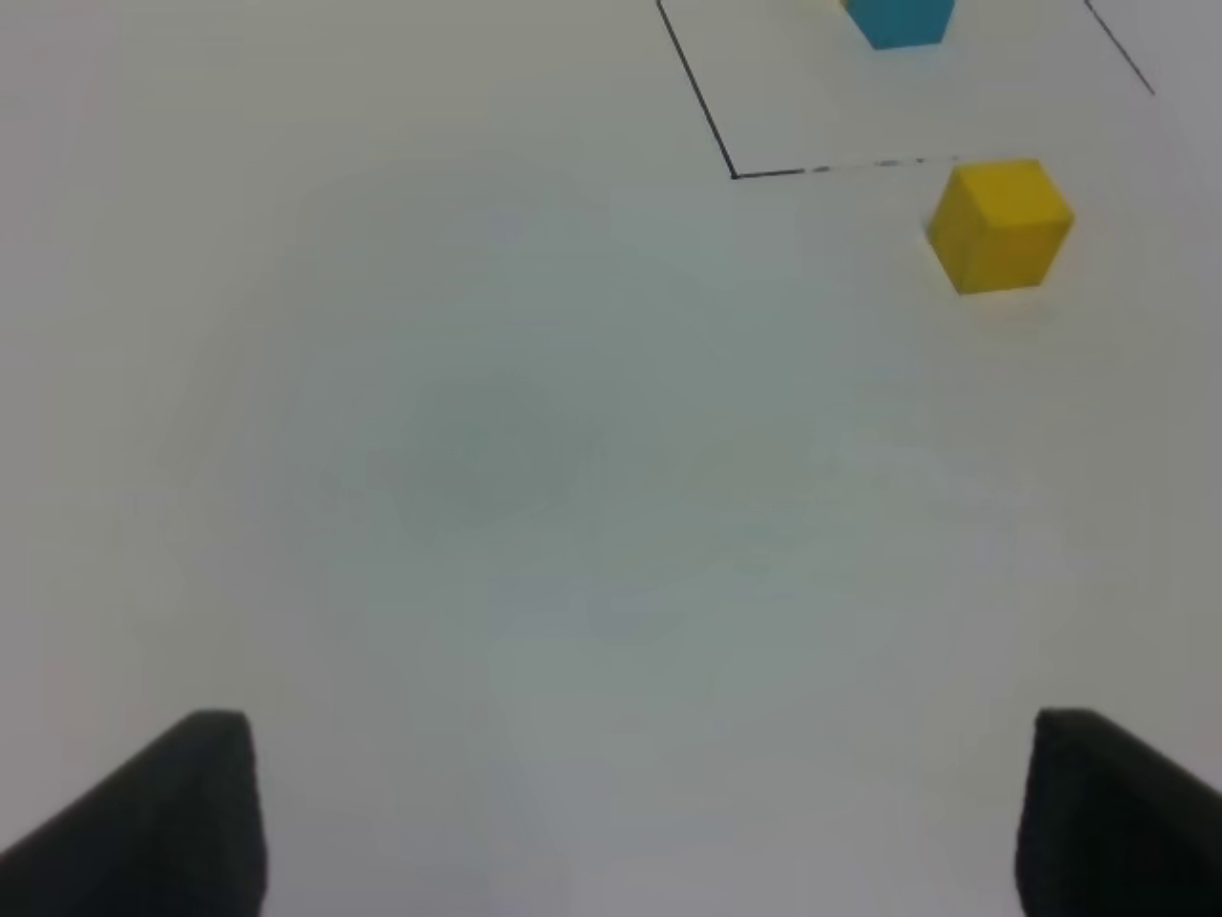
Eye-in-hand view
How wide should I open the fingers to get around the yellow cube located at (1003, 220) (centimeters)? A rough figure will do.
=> around 6cm
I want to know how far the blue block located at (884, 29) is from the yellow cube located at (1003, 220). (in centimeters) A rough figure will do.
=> around 18cm
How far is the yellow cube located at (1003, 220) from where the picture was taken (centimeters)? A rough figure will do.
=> around 48cm
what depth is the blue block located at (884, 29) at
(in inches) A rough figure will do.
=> around 24in
